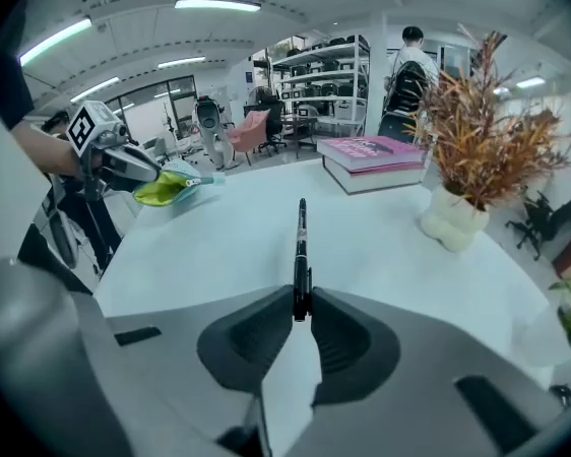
Q: depth from camera for the point at (322, 195)
Give it in cm.
A: 29.9
Q: Order the point at (178, 101) and the pen by distance to the camera: which is closest?
A: pen
